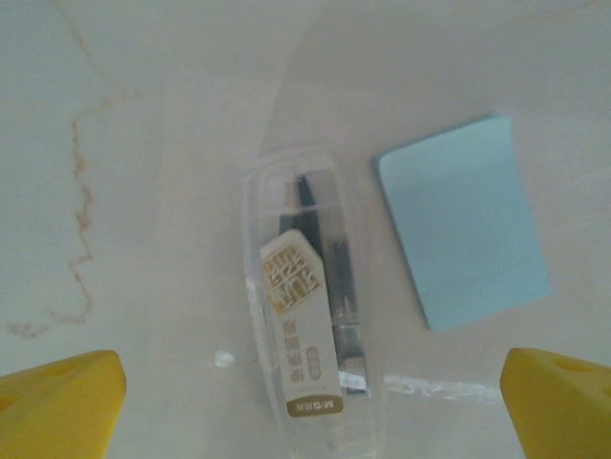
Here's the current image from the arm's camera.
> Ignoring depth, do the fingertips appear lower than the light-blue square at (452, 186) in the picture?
Yes.
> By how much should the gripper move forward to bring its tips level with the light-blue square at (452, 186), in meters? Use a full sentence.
Moving straight along its axis, the tool tip reaches the level of the light-blue square at (452, 186) after 0.072 m.
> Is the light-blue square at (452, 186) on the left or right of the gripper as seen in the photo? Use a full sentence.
To line up with the light-blue square at (452, 186), the gripper must shift right.
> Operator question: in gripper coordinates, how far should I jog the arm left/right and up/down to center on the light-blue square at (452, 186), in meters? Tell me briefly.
Go 0.055 m to the right and 0.021 m up.
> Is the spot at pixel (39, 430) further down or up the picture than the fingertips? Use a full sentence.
In the picture, the spot at pixel (39, 430) appears further down.
